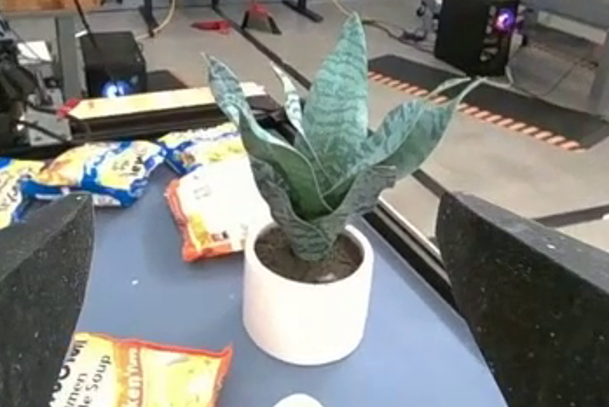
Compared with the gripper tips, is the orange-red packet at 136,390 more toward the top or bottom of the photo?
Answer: bottom
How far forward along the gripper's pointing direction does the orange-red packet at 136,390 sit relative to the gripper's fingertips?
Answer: 18.1 cm
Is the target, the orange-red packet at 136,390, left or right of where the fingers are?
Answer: left
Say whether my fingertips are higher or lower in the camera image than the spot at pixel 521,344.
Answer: higher
